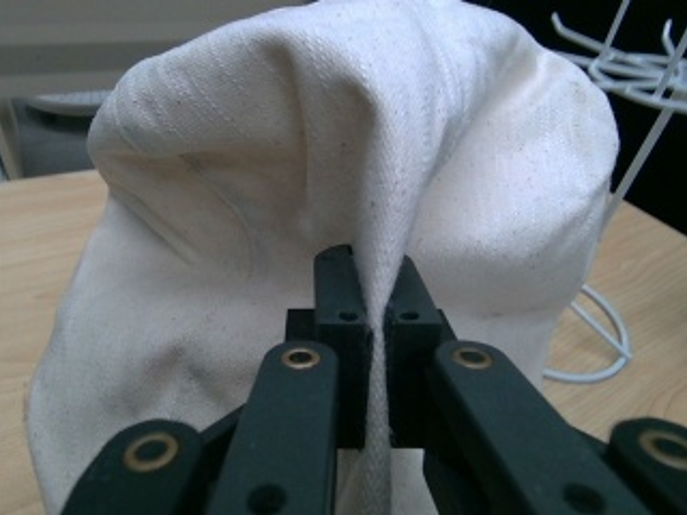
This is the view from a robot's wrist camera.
### How far into the scene is the white cloth hat located at (x=340, y=194), counting from the camera? (Unit: m)
About 0.111m from the camera.

### Checking: how far is the surface at (x=404, y=410) from my camera right now? (Unit: m)
Looks like 0.083m.

### Which has more distance from the camera: the surface at (x=207, y=314) or the surface at (x=74, y=89)?
Looks like the surface at (x=74, y=89).

### What's the range from the camera to the surface at (x=507, y=110)? (Unit: m)
Approximately 0.152m.

### Find how much deeper the surface at (x=282, y=247) is than the surface at (x=348, y=305) in this image. (Unit: m)
0.051m behind.

